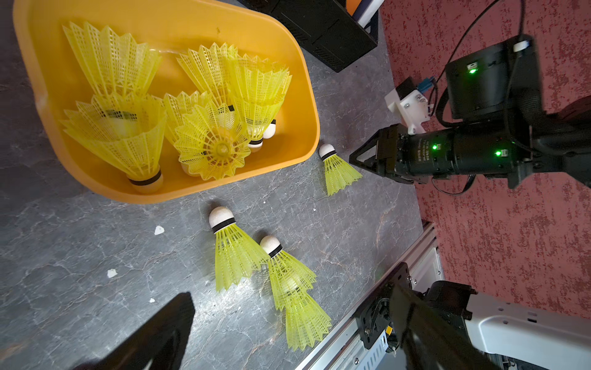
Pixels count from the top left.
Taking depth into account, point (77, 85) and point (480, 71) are 365 millimeters apart.
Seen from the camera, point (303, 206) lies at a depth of 334 millimeters.
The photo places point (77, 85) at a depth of 171 millimeters.
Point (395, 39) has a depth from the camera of 599 millimeters.
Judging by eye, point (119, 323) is 190 millimeters from the camera.
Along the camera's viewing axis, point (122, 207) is 198 millimeters out.
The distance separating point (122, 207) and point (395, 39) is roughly 735 millimeters.
